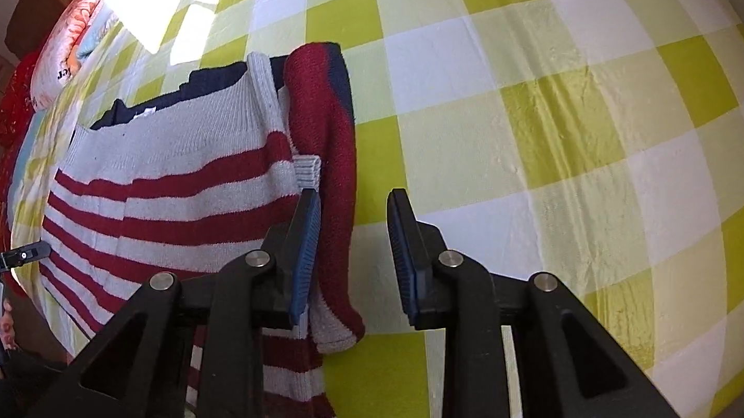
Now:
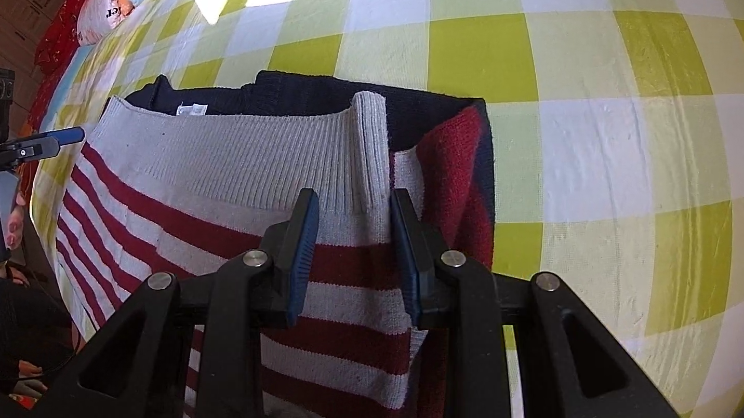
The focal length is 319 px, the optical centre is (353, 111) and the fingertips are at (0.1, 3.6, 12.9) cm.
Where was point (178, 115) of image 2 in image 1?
[134, 120]
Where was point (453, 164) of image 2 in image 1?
[307, 77]
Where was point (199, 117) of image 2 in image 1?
[150, 115]
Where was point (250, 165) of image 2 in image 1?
[187, 133]
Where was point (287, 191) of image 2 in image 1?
[215, 142]
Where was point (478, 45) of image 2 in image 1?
[339, 15]
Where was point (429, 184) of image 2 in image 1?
[294, 98]
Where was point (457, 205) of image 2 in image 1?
[317, 108]
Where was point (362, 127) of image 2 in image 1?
[255, 78]
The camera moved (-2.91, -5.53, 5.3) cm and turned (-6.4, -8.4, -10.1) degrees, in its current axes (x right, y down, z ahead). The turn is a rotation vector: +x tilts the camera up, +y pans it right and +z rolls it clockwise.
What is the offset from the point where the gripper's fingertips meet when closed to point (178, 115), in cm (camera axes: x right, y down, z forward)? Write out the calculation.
Match in image 1: (134, 120)
Lens distortion: too large to triangulate
Depth: about 22.3 cm
Right of the camera: about -13.6 cm
Down from the camera: about 0.3 cm
Offset = (right, down, depth) - fingertips = (-13.6, 0.3, 22.3) - (0.1, 3.6, 12.9) = (-13.7, -3.3, 9.4) cm
Between the fingers? no
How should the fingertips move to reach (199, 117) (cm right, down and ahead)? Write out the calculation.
Match in image 1: (150, 115)
Lens distortion: too large to triangulate
Depth: about 20.9 cm
Right of the camera: about -11.0 cm
Down from the camera: about 0.4 cm
Offset = (right, down, depth) - fingertips = (-11.0, 0.4, 20.9) - (0.1, 3.6, 12.9) = (-11.1, -3.2, 8.0) cm
Between the fingers? no
